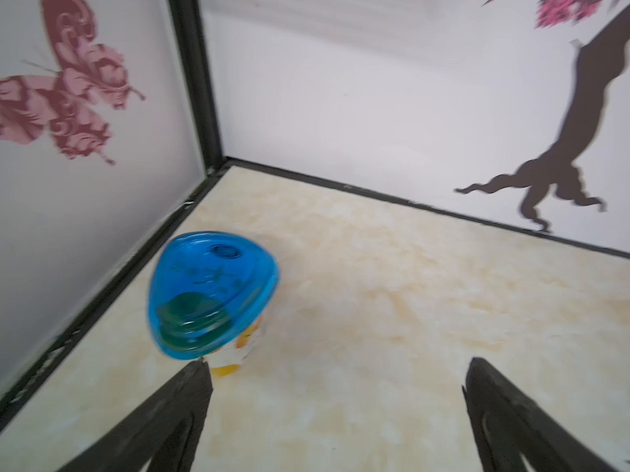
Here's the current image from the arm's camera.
Give the depth of the spot at pixel 72,78 relative to the camera. Give it in cm. A rough figure will do. Spell it out.
twenty-eight centimetres

Which one is deeper in the image, the spot at pixel 28,218 or the spot at pixel 192,90?
the spot at pixel 192,90

The spot at pixel 591,145 is further than the spot at pixel 79,250 by how much? Give it in cm. A rough figure will do. Spell it out.
six centimetres

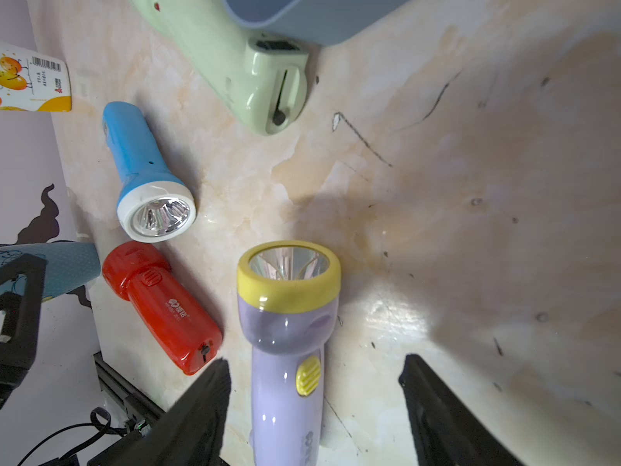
Give the depth of the spot at pixel 439,437 relative to the camera. Give it in cm. A rough figure will do. Spell it out.
seven centimetres

Which one is deeper in the image, the spot at pixel 309,275 or the spot at pixel 612,308?
the spot at pixel 309,275

